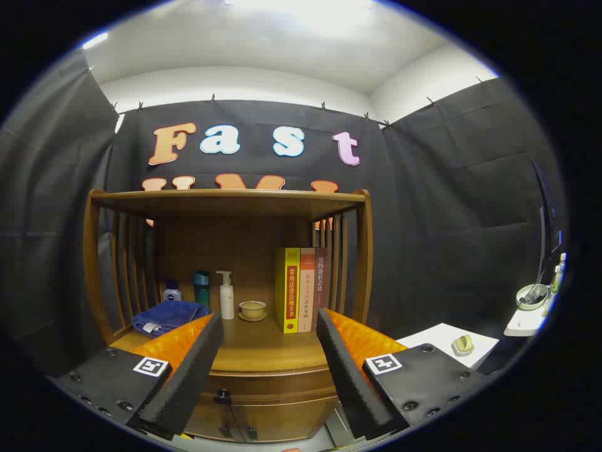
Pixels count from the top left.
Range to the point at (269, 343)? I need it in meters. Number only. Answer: 0.44
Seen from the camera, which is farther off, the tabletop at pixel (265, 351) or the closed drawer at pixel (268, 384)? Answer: tabletop
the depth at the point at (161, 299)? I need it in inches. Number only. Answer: 22
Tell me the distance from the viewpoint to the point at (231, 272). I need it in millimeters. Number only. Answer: 612
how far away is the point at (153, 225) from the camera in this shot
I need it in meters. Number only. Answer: 0.60
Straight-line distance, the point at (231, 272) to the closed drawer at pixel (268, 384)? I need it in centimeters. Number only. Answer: 41
